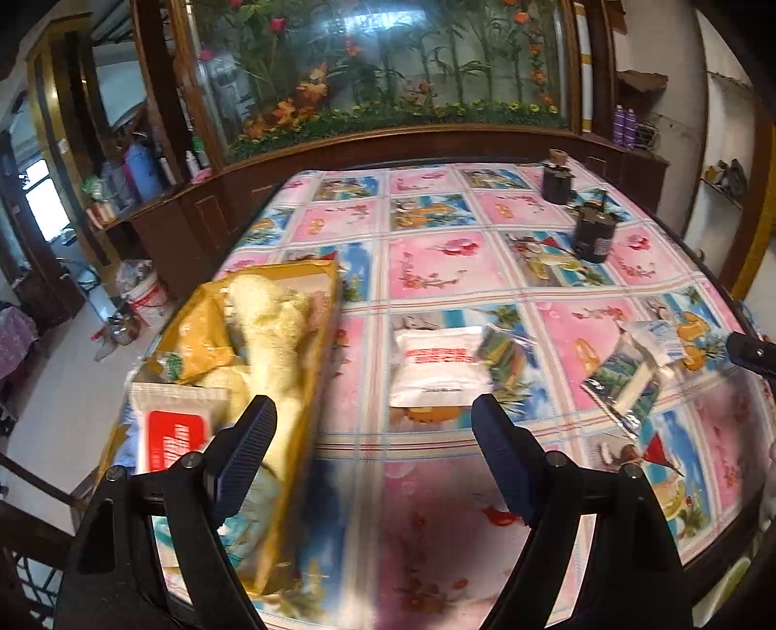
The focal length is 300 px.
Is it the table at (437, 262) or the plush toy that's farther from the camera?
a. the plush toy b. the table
b. the table

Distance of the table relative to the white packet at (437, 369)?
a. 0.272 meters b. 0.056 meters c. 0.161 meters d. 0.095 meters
c. 0.161 meters

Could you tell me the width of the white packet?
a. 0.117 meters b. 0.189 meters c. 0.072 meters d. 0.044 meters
c. 0.072 meters

